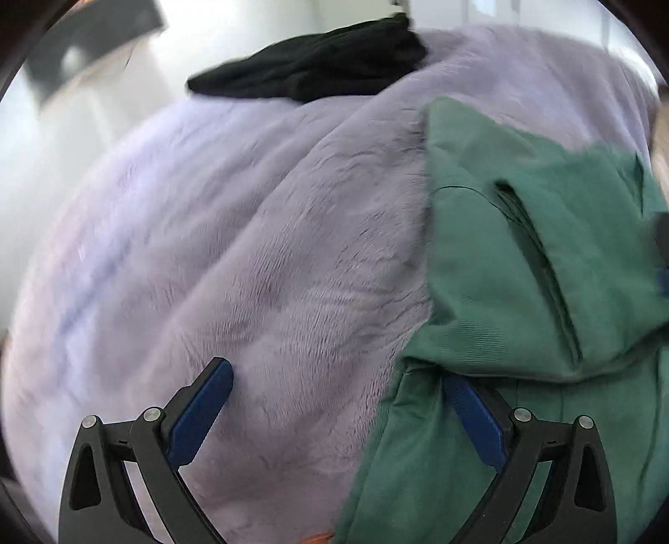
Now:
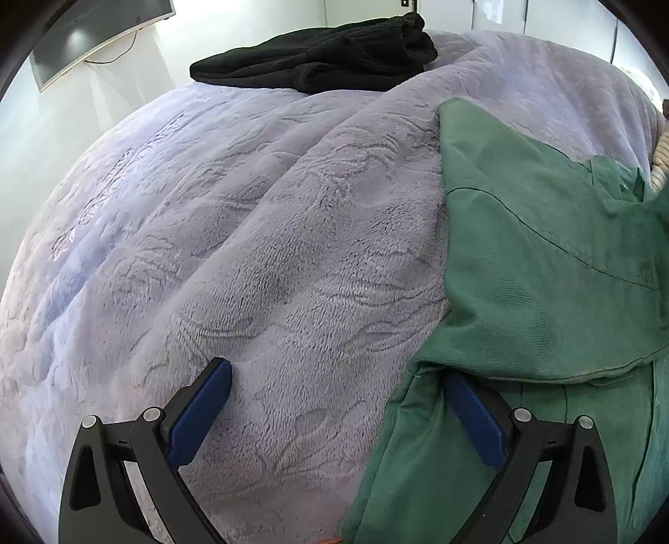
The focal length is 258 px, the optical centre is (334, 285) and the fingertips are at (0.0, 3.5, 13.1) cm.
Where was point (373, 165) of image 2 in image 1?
[359, 172]
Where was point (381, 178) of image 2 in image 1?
[368, 185]
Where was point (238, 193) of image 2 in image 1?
[235, 207]
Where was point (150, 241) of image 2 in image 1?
[155, 256]
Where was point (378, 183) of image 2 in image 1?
[365, 190]
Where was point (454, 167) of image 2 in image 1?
[437, 167]
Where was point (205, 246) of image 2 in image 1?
[206, 258]
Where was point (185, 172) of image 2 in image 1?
[186, 188]
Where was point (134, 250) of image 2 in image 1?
[141, 264]
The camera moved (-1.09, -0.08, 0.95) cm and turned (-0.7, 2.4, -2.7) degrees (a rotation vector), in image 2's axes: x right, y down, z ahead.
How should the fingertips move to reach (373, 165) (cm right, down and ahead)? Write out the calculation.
In image 1: (359, 172)
Lens distortion: too large to triangulate
Depth by eye ≈ 14.5 cm
Right of the camera ≈ 2.4 cm
Down from the camera ≈ -7.4 cm
From the fingertips = (right, down, depth) − fingertips = (2.4, -7.4, 14.5) − (0.0, 3.5, 13.1) = (2.4, -10.9, 1.4) cm
Would closing now pinch that exact spot? no
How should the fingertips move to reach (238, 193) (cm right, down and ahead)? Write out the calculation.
In image 1: (235, 207)
Lens distortion: small
Corrected for the turn = (235, 207) rotated by (0.7, -2.4, 2.7) degrees = (226, 197)
Shift in x = 226 − 238 = -12 px
Pixels from centre = 226 − 334 = -108 px
Depth = (focal length × move right − pixels from centre × move ahead) / shift = (258 × (-1.09) − (-108) × 0.95) / (-12) = (-281.22 − (-102.6)) / (-12) = -178.62 / (-12) = 14.9 cm
Right of the camera ≈ -6.1 cm
Down from the camera ≈ -5.8 cm
From the fingertips = (right, down, depth) − fingertips = (-6.1, -5.8, 14.9) − (0.0, 3.5, 13.1) = (-6.1, -9.3, 1.8) cm
Would closing now pinch that exact spot? no
